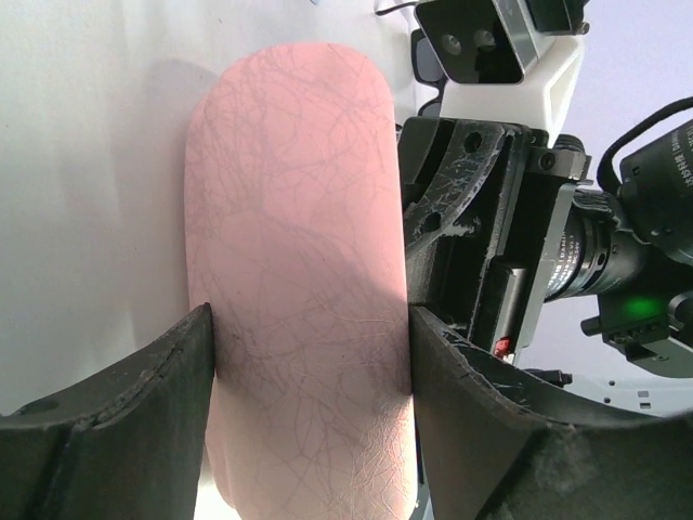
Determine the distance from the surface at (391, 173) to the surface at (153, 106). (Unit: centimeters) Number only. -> 8.8
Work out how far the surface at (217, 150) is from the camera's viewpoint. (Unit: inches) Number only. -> 5.4
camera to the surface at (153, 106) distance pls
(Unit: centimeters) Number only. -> 15.9
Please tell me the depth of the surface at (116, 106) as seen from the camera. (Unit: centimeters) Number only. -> 14.4
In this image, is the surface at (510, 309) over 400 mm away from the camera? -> Nope.
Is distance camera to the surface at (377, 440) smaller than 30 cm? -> Yep.
